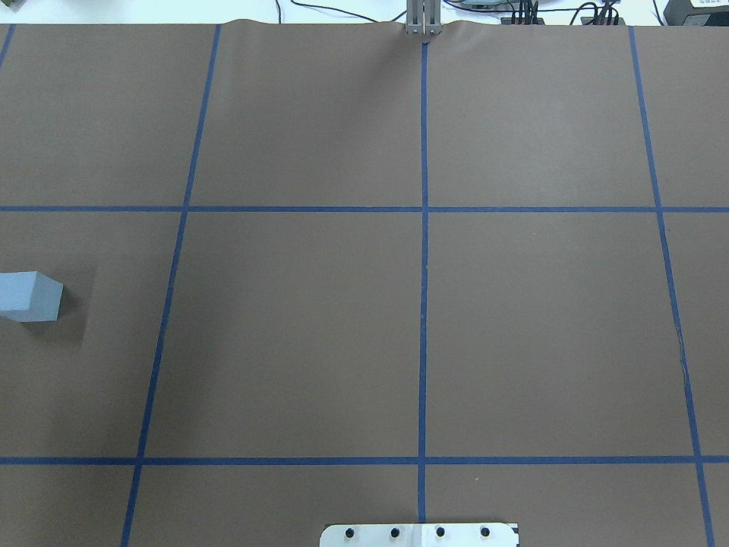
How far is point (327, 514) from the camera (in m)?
0.733
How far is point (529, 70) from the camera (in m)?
1.010
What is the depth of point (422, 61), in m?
1.016
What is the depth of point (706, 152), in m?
0.941
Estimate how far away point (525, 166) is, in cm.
93.2
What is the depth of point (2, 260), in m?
0.856
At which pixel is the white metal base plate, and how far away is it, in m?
(424, 535), 0.705 m
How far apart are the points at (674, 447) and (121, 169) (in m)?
1.016
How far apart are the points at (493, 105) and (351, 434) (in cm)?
63.0
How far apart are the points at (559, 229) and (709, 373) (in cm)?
32.1
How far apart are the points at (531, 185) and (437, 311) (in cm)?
28.3
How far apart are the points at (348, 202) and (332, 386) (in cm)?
31.1
